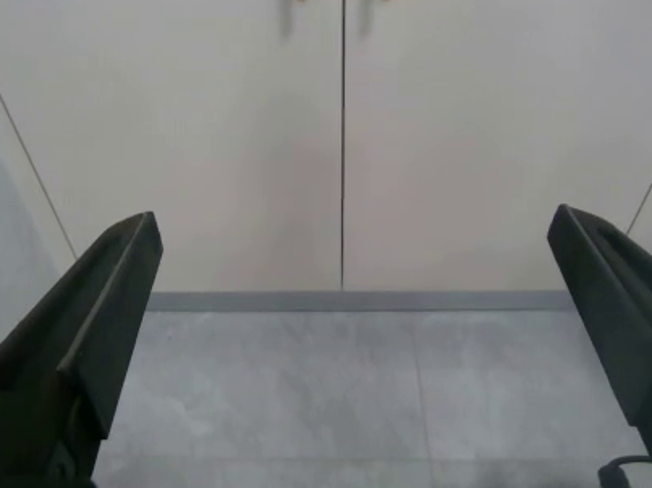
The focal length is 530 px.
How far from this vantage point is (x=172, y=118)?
561 millimetres

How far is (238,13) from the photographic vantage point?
48.6 cm

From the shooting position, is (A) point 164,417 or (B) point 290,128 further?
(A) point 164,417

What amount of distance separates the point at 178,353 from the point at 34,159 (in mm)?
381

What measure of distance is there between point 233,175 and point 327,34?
19.9 centimetres

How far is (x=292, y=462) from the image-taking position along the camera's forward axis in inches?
28.51

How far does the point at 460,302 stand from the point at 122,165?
22.55 inches

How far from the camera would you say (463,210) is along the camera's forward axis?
26.27 inches

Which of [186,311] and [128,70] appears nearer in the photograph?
[128,70]

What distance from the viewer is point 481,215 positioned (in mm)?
672

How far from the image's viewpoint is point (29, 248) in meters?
0.65

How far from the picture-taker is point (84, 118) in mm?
558

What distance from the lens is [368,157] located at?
1.984 feet

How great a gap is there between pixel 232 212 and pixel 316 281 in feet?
0.56

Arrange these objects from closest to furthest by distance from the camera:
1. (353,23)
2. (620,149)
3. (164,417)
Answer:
(353,23) < (620,149) < (164,417)

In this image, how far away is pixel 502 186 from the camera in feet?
2.10

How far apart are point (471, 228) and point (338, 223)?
0.17 meters

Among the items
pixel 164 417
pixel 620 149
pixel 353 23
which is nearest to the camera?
pixel 353 23

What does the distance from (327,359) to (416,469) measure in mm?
212

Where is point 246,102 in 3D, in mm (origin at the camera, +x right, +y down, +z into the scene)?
(-84, -148, 552)

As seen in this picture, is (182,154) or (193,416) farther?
(193,416)

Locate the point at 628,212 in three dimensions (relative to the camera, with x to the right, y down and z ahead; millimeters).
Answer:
(384, -40, 674)

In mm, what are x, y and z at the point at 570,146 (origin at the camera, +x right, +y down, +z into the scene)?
(276, -111, 601)
